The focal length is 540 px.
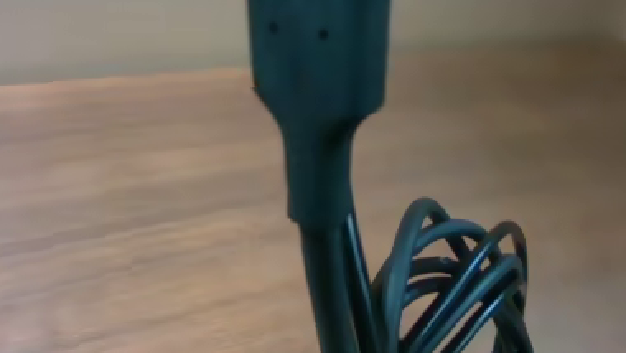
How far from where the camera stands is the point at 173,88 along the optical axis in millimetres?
647

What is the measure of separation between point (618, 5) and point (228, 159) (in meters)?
0.747

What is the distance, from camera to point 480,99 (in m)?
0.714

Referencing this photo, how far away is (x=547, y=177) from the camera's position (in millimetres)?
619

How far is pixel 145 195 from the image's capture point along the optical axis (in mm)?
525

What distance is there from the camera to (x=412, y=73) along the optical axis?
2.420ft

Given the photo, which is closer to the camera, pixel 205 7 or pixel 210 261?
pixel 210 261

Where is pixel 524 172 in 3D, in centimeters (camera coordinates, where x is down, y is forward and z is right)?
(-0.5, 61.9, 25.5)

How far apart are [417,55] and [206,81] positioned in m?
0.307

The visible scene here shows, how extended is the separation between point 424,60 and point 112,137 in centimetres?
43.2

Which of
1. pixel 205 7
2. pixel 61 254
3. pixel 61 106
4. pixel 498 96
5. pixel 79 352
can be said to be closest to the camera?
pixel 79 352

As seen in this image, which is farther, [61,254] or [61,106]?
[61,106]

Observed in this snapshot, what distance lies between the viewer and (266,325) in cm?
44.1

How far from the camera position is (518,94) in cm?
73.7

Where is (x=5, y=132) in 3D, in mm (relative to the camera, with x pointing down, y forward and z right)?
(-42, 563, -302)

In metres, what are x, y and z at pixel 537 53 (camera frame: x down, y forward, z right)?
(-0.198, 0.832, 0.362)

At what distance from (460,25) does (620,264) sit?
426 millimetres

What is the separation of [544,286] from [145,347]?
0.366 meters

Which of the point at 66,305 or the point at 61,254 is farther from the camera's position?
the point at 61,254

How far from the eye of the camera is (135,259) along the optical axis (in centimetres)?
47.3

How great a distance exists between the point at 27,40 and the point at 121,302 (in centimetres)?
32.6

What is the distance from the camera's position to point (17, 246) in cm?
47.0

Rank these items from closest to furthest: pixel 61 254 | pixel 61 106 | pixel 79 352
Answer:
pixel 79 352
pixel 61 254
pixel 61 106
